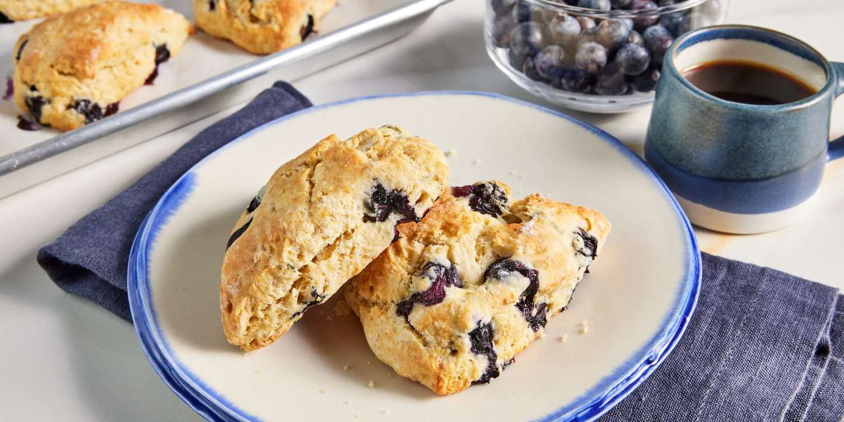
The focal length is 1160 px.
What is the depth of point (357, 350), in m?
0.439
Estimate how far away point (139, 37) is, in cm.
62.8
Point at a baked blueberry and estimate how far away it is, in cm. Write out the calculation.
Location: (435, 288)
Edges: (399, 315), (454, 266)
Apparent span = √((454 − 399)² + (315 − 266)²) = 74 px
Actual span ≈ 2.7 cm
Distance from the camera = focal length × actual span ÷ apparent span = 1160 × 2.7 ÷ 74 = 42.3 cm
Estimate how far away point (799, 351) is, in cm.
45.4
